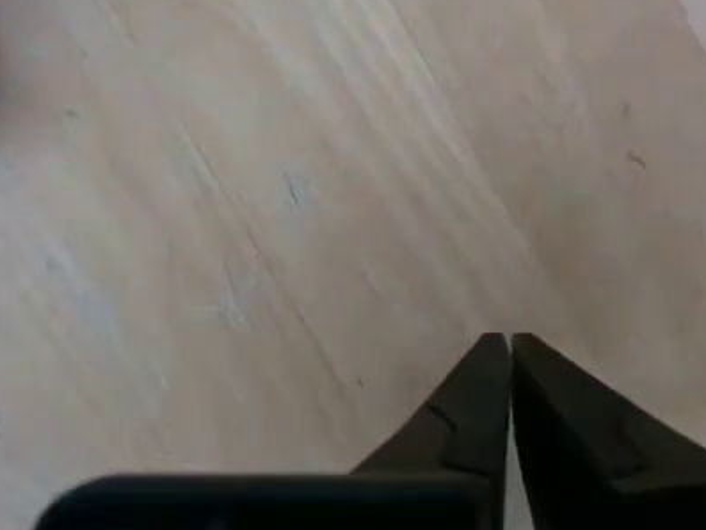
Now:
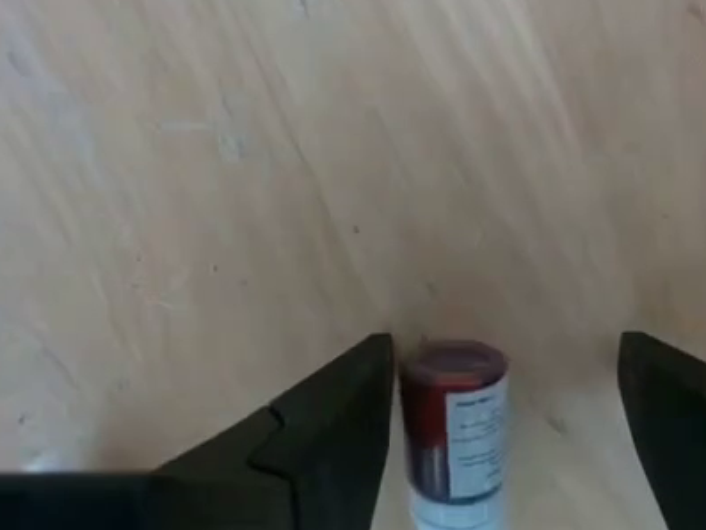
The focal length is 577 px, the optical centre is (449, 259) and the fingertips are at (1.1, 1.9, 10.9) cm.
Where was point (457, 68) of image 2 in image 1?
[432, 228]
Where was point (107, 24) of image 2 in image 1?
[128, 228]
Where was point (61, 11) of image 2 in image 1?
[89, 222]
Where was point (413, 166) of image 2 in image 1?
[404, 320]
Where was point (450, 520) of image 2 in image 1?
out of view
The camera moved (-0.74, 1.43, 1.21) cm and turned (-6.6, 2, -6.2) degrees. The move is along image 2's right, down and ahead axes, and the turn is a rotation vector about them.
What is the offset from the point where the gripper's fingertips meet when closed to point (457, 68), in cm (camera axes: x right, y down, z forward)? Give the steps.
Match in image 1: (432, 228)
Lens distortion: small
With the camera's turn undone = (432, 228) rotated by (6.6, -2, 6.2) degrees = (419, 158)
Shift in y = 158 - 68 = 90 px
Pixels from centre = 158 - 259 = -101 px
Depth = (focal length * move down - pixels from centre * move ahead) / shift = (577 * 1.43 - (-101) * 1.21) / 90 = (825.11 - (-122.21)) / 90 = 947.32 / 90 = 10.5 cm
Right of the camera = (x - centre x) * depth / focal length = (457 - 449) * 10.5 / 577 = 0.1 cm
Down from the camera = (y - centre y) * depth / focal length = (68 - 259) * 10.5 / 577 = -3.5 cm
From the fingertips = (right, down, depth) - fingertips = (0.1, -3.5, 10.5) - (1.1, 1.9, 10.9) = (-1.0, -5.4, -0.4) cm
Between the fingers? no
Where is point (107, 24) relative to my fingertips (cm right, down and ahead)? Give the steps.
Match in image 1: (128, 228)
Lens distortion: small
With the camera's turn undone = (128, 228) rotated by (6.6, -2, 6.2) degrees = (105, 122)
Shift in y = 122 - 24 = 98 px
Pixels from centre = 122 - 259 = -137 px
Depth = (focal length * move down - pixels from centre * move ahead) / shift = (577 * 1.43 - (-137) * 1.21) / 98 = (825.11 - (-165.77)) / 98 = 990.88 / 98 = 10.1 cm
Right of the camera = (x - centre x) * depth / focal length = (107 - 449) * 10.1 / 577 = -6.0 cm
Down from the camera = (y - centre y) * depth / focal length = (24 - 259) * 10.1 / 577 = -4.1 cm
From the fingertips = (right, down, depth) - fingertips = (-6.0, -4.1, 10.1) - (1.1, 1.9, 10.9) = (-7.1, -6.0, -0.8) cm
Between the fingers? no
